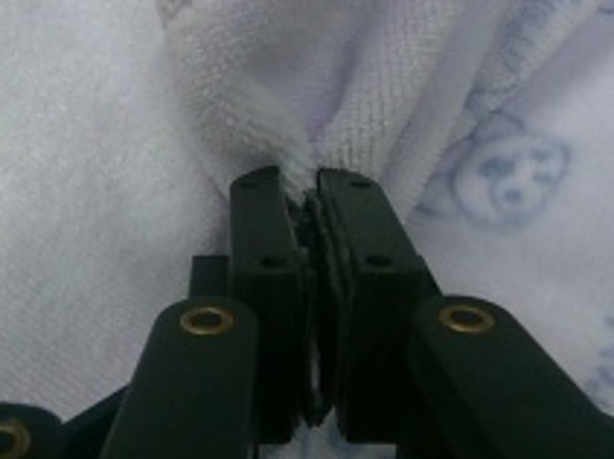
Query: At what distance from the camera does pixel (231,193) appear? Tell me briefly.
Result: Roughly 0.104 m from the viewpoint.
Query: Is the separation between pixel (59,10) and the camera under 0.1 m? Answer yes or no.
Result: no
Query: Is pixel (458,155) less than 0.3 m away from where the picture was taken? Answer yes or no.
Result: yes
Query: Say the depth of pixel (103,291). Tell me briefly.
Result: Close to 0.102 m.
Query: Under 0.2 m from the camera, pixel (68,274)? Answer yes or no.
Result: yes
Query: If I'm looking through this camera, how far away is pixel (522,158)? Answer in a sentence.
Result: I'd estimate 0.106 m.
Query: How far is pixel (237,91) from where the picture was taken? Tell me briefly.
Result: About 0.110 m.
